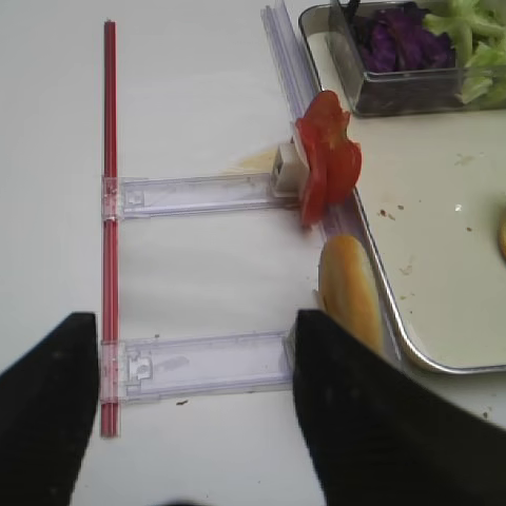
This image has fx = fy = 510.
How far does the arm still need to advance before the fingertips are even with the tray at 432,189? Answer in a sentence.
Projected onto the approach axis, the distance from the fingertips to the tray at 432,189 comes to 27.6cm.

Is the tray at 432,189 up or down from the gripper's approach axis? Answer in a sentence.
For pointing at the tray at 432,189, the required vertical shift in the tool frame is down.

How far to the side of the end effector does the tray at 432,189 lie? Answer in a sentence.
The left/right gap between the gripper fingers and the tray at 432,189 measures 18.4cm right.

